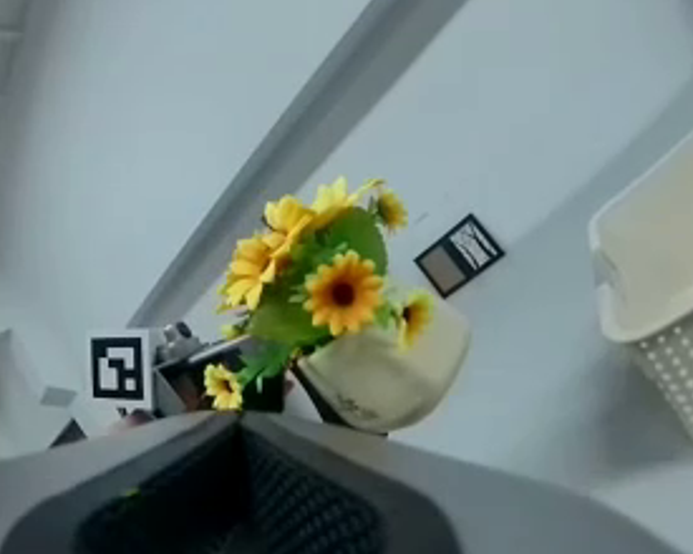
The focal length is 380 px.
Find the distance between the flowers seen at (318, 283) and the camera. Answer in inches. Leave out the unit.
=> 6.5
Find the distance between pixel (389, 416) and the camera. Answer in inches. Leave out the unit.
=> 9.3
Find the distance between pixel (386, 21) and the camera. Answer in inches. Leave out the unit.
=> 37.7
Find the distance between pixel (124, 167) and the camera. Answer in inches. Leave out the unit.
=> 51.6
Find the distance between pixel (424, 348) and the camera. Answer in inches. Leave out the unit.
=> 8.9
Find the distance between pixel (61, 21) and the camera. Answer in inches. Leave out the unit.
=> 45.3
